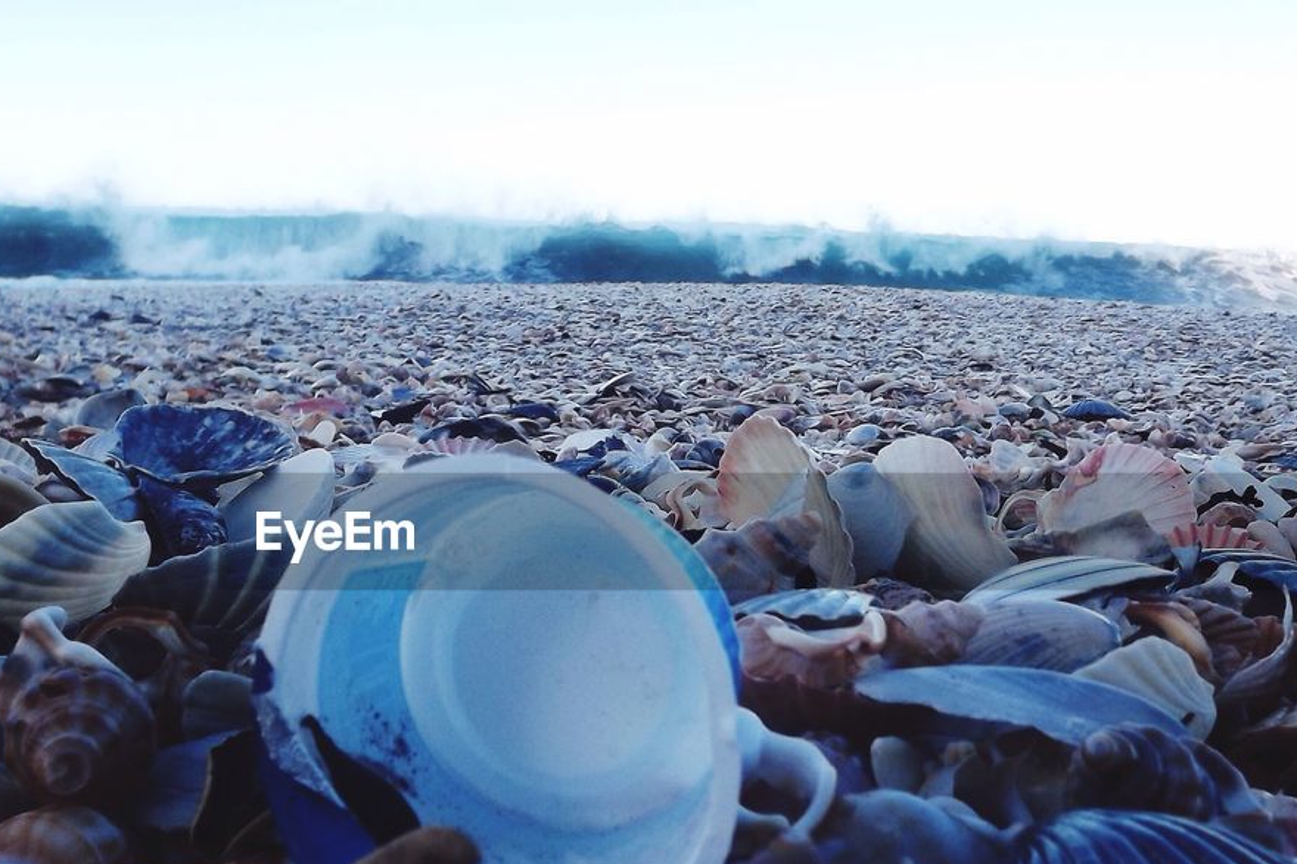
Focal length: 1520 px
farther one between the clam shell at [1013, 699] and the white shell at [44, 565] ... the white shell
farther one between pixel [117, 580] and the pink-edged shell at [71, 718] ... pixel [117, 580]
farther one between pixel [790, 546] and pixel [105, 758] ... pixel [790, 546]
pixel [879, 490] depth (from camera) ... 34 cm
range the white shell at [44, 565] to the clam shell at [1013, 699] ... 17 cm
